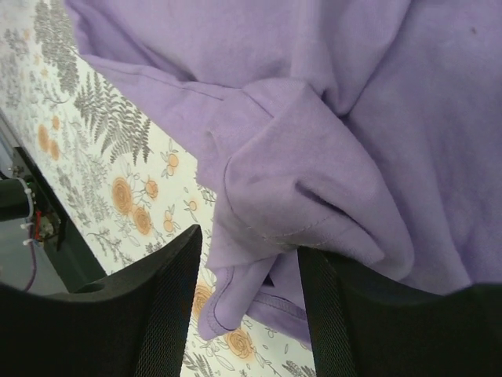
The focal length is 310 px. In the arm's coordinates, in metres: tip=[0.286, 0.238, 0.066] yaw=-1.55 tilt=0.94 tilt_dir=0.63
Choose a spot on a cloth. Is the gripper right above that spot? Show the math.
Cloth: at (339, 123)
Spot straight below the gripper: (248, 231)
Gap right in the image ≈ 0.043 m
Gap up in the image ≈ 0.049 m
Image right, in the arm's axes = (cos(yaw), sin(yaw)) = (cos(-1.55), sin(-1.55)) = (0.021, -1.000)
Image up, in the arm's axes = (-sin(yaw), cos(yaw)) = (1.000, 0.021)
Move = gap right × image right + gap up × image up = 0.043 × (0.021, -1.000) + 0.049 × (1.000, 0.021) = (0.050, -0.042) m
Target = tip + move = (0.286, 0.238) + (0.050, -0.042) = (0.336, 0.196) m
Length of the move = √(0.050² + (-0.042)²) = 0.065 m
Lined up (within 0.02 m)? 0.065 ≥ 0.02, so no
